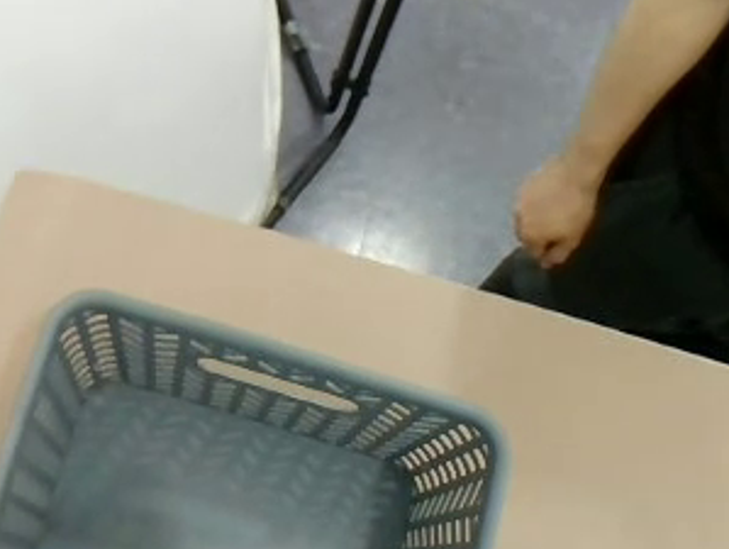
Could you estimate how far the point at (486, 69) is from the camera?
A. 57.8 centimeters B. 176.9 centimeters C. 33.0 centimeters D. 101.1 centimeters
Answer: B.
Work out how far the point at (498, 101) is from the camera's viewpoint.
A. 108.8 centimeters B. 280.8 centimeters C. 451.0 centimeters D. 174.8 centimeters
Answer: D.
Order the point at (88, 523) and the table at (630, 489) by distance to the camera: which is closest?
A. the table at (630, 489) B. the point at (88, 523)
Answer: B.
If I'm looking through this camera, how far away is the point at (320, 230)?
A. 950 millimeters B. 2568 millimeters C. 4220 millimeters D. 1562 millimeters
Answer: D.
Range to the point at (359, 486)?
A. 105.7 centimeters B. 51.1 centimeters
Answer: B.
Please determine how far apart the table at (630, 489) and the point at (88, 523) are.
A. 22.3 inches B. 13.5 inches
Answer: B.
